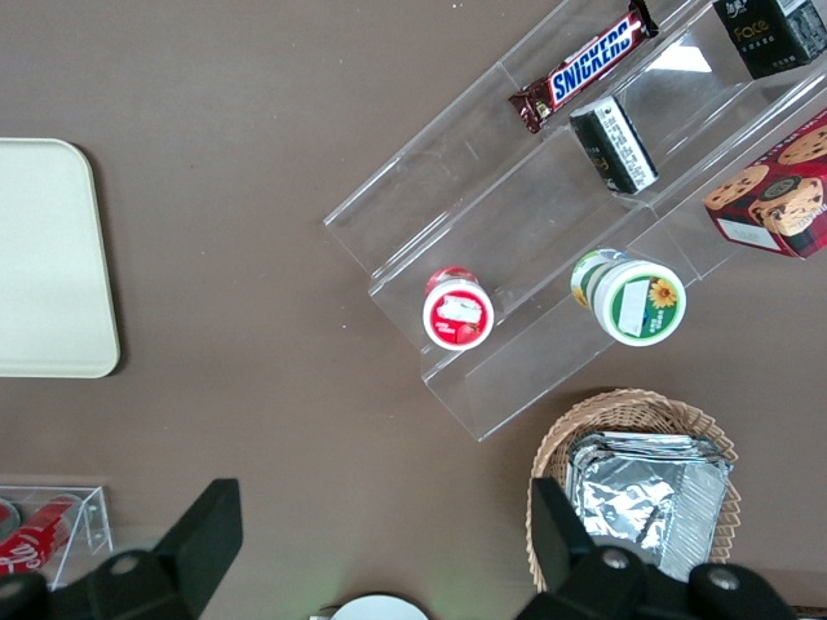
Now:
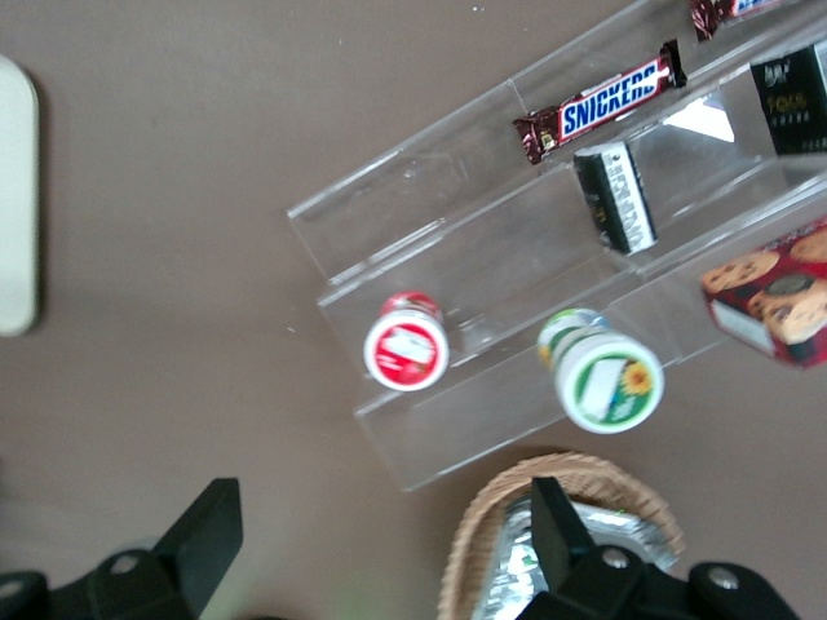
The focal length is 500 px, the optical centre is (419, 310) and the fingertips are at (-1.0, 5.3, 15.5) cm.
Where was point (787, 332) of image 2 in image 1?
[786, 226]
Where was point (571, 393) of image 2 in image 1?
[608, 318]
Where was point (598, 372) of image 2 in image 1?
[628, 294]
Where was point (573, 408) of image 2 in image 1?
[612, 330]
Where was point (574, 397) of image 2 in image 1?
[611, 320]
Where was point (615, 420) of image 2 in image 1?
[651, 333]
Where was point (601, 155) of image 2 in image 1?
[594, 111]
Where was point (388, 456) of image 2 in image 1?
[456, 413]
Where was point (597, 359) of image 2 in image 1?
[625, 283]
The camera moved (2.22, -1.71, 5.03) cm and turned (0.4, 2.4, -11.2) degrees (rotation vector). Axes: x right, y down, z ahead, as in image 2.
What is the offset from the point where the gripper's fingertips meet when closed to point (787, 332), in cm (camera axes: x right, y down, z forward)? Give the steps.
Match in image 1: (786, 226)
Lens distortion: small
With the camera's turn undone = (786, 226) rotated by (-0.4, -2.4, 11.2) degrees = (763, 301)
Shift in y = 301 - 332 = -31 px
Pixels from centre = 301 - 310 = -9 px
Depth = (focal length * move down - pixels from centre * move ahead) / shift = (500 * (-1.71) - (-9) * 5.03) / (-31) = (-855 - (-45.27)) / (-31) = -809.73 / (-31) = 26.1 cm
Right of the camera ~ 19.5 cm
Down from the camera ~ 1.2 cm
From the fingertips = (right, down, depth) - fingertips = (19.5, 1.2, 26.1) - (-1.0, 5.3, 15.5) = (20.5, -4.1, 10.6) cm
Would the fingertips close on that exact spot? no
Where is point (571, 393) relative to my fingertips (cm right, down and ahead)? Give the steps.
Match in image 1: (608, 318)
Lens distortion: small
With the camera's turn undone = (608, 318) rotated by (-0.4, -2.4, 11.2) degrees = (579, 355)
Shift in y = 355 - 393 = -38 px
Pixels from centre = 355 - 310 = 45 px
Depth = (focal length * move down - pixels from centre * move ahead) / shift = (500 * (-1.71) - 45 * 5.03) / (-38) = (-855 - 226.35) / (-38) = -1081.35 / (-38) = 28.5 cm
Right of the camera = (x - centre x) * depth / focal length = (571 - 419) * 28.5 / 500 = 8.7 cm
Down from the camera = (y - centre y) * depth / focal length = (393 - 310) * 28.5 / 500 = 4.7 cm
From the fingertips = (right, down, depth) - fingertips = (8.7, 4.7, 28.5) - (-1.0, 5.3, 15.5) = (9.7, -0.6, 13.0) cm
Would the fingertips close on that exact spot? no
